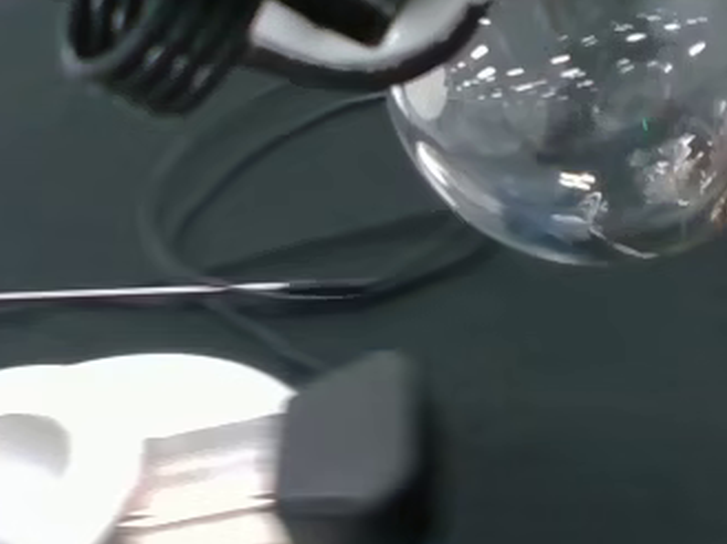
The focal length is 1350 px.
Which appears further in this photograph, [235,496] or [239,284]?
[239,284]

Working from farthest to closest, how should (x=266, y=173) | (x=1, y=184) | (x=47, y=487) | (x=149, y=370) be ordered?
(x=1, y=184)
(x=266, y=173)
(x=149, y=370)
(x=47, y=487)

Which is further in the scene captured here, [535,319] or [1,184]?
[1,184]

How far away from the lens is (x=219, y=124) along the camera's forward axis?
626 millimetres

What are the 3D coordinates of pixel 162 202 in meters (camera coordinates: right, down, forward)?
(-0.087, -0.030, 0.587)

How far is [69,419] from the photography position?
0.907ft

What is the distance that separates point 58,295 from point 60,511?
0.304m

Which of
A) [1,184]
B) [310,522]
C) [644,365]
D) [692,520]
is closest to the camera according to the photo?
[310,522]

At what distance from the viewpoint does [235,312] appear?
0.507 meters

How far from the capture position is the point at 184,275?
21.16 inches

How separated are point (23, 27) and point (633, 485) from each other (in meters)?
0.513

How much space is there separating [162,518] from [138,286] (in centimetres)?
29.2

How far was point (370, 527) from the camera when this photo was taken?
240 millimetres

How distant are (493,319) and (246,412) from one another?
175 millimetres

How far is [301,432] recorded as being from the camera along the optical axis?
258 millimetres

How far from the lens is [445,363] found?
453 mm

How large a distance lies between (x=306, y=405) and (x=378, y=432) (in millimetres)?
20

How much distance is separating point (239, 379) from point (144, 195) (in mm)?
295

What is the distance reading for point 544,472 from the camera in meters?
0.402

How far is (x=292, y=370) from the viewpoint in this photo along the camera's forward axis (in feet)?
1.546

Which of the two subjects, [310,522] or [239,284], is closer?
[310,522]

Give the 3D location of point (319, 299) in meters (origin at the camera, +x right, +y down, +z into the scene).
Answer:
(-0.016, 0.010, 0.499)

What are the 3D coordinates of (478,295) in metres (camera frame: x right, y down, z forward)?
(0.041, 0.008, 0.475)
